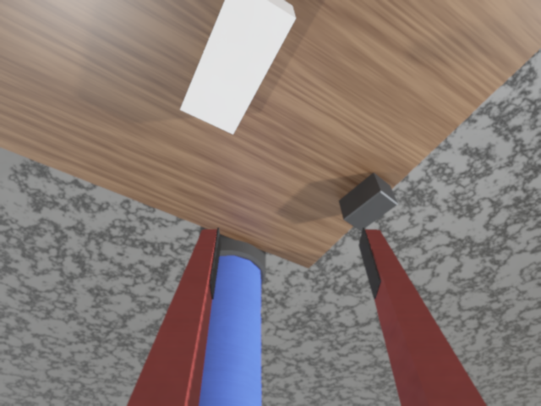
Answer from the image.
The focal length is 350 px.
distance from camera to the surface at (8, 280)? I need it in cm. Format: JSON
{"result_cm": 171.8}
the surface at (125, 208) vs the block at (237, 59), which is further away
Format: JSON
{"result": "surface at (125, 208)"}
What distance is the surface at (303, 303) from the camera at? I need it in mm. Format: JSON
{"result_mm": 1878}
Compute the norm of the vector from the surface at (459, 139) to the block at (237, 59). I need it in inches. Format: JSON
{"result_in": 47.7}
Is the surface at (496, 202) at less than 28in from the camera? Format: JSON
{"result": false}
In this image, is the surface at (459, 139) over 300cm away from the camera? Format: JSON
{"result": false}
